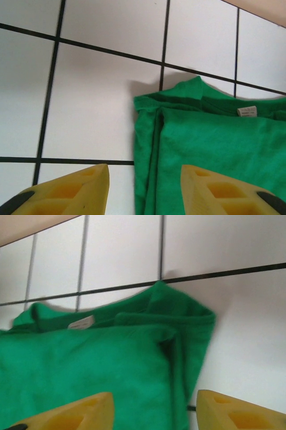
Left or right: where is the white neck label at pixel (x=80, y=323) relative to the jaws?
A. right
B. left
B
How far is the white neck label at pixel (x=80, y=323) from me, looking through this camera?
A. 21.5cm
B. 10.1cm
A
